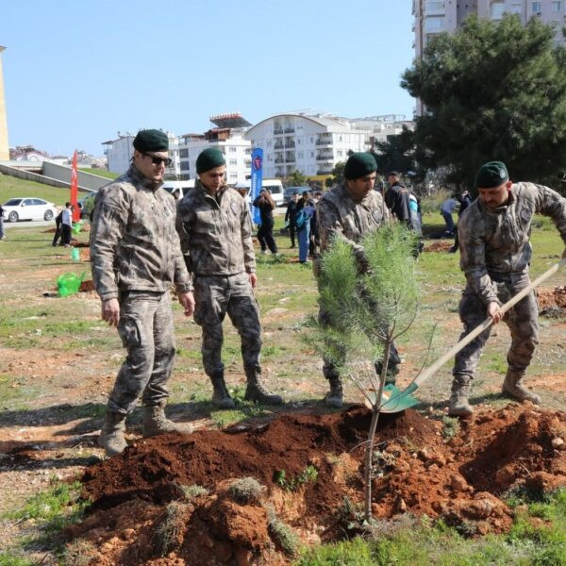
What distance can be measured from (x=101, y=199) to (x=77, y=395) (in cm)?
257

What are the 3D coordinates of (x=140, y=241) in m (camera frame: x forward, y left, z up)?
(4.73, 0.95, 0.28)

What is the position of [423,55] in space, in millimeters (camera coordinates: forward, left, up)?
(25859, -5120, 8326)

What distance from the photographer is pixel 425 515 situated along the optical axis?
3631mm

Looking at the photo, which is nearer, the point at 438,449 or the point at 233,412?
the point at 438,449

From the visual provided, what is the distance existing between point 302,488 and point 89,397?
3.05 m

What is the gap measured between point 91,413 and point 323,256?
300cm

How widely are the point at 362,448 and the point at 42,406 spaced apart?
10.3 feet

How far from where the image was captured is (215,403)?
584cm

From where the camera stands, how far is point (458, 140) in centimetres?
2316

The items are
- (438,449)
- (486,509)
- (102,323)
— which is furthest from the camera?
(102,323)

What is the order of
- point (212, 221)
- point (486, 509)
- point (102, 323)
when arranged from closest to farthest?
1. point (486, 509)
2. point (212, 221)
3. point (102, 323)

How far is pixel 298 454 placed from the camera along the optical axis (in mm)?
4254

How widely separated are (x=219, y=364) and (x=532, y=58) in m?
20.9

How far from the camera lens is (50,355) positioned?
8.10 metres

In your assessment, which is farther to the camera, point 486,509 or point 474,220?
point 474,220

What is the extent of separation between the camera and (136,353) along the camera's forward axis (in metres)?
4.59

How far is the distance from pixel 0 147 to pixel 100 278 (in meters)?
67.8

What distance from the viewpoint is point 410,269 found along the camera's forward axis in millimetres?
3506

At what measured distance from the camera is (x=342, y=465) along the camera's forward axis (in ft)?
13.9

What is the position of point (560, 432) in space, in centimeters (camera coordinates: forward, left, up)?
(421, -165, -89)

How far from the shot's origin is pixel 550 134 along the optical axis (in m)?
22.3
